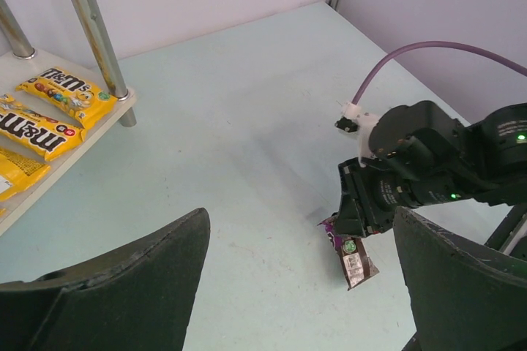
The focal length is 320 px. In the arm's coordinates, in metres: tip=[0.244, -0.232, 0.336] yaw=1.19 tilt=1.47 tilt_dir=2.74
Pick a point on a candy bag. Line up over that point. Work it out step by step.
Candy bag: at (75, 95)
Going straight down, the gripper lands at: (252, 323)
Gap right in the picture ~ -0.274 m
Gap up in the picture ~ 0.267 m
Picture right, in the arm's axes = (cos(yaw), sin(yaw)) = (cos(1.19), sin(1.19)) = (0.372, 0.928)
Picture up, in the arm's axes = (-sin(yaw), cos(yaw)) = (-0.928, 0.372)
Move = gap right * picture right + gap up * picture up = -0.274 * (0.372, 0.928) + 0.267 * (-0.928, 0.372) = (-0.350, -0.155) m
Target = tip + move = (0.244, -0.232) + (-0.350, -0.155) = (-0.106, -0.387) m
Length of the move = sqrt((-0.350)**2 + (-0.155)**2) = 0.383 m
Lined up before the move (within 0.02 m)? 0.383 >= 0.02, so no
